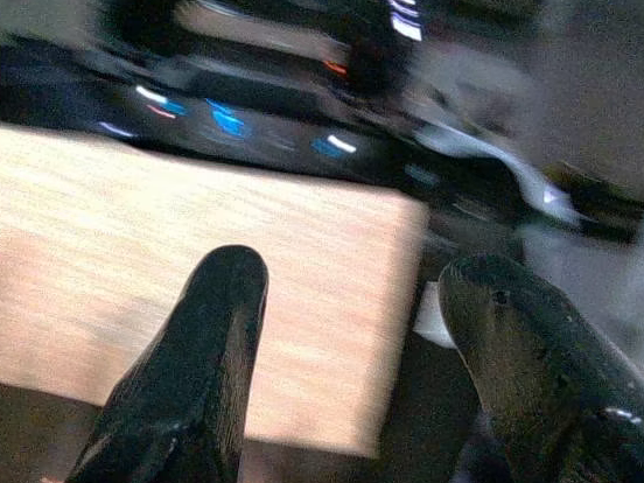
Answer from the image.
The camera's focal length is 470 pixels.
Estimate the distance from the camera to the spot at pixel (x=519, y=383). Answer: 7.4 centimeters
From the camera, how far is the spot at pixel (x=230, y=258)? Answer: 9.1 centimeters
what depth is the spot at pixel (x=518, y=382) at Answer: 7.4 centimeters
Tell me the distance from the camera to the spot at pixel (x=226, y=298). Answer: 7.7 centimeters
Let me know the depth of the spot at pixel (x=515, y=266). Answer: 8.9 centimeters
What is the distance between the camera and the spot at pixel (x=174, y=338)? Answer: 6.8 centimeters
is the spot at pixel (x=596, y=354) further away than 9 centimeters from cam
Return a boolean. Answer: false
